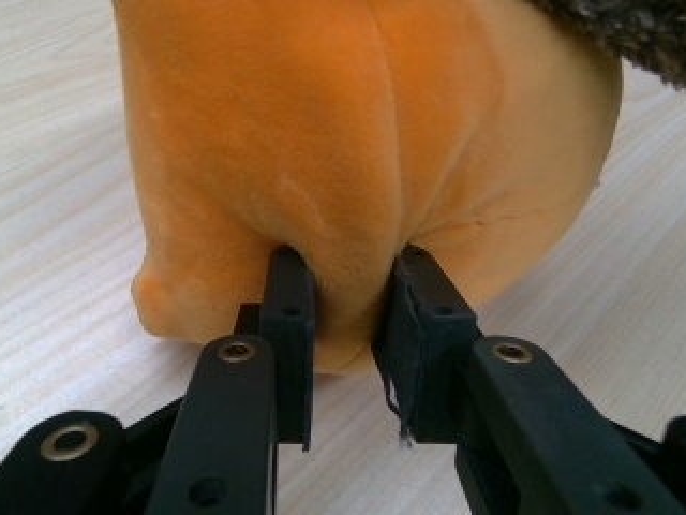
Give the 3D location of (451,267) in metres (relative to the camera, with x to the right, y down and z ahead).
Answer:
(0.025, 0.002, 0.112)

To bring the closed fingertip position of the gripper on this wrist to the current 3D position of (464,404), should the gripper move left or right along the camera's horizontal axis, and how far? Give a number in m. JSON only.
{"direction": "right", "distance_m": 0.019}

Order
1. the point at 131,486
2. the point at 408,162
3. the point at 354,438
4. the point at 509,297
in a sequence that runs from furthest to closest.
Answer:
the point at 509,297, the point at 354,438, the point at 408,162, the point at 131,486

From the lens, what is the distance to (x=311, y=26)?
0.276 ft

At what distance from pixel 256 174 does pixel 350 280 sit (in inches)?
1.06

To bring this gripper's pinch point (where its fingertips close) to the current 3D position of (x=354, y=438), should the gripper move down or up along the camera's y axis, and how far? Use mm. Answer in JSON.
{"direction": "down", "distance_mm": 49}

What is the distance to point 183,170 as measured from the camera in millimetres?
90

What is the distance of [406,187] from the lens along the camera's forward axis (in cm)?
8.4

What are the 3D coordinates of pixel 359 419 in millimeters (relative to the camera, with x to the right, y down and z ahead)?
(5, 51, 148)

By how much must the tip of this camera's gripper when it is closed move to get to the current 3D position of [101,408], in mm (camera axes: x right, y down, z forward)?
(-73, 38, 20)

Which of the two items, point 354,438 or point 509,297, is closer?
point 354,438

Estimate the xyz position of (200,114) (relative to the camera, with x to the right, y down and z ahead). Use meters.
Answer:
(-0.029, -0.029, 0.093)

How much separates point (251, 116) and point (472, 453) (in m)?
0.07

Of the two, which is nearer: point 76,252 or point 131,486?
point 131,486

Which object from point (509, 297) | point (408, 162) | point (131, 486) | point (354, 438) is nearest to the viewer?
point (131, 486)

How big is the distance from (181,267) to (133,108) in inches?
1.30

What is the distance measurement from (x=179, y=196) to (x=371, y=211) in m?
0.04

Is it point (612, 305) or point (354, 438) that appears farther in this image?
point (612, 305)

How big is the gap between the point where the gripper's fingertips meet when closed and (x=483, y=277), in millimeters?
36

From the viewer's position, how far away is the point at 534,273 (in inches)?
7.59

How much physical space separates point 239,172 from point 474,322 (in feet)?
0.17

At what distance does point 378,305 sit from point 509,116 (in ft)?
0.17

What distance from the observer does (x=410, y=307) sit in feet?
0.27

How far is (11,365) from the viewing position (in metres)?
0.14

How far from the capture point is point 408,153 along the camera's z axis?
3.47 inches

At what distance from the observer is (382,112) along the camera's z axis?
9.0 centimetres

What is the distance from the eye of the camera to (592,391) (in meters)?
0.17
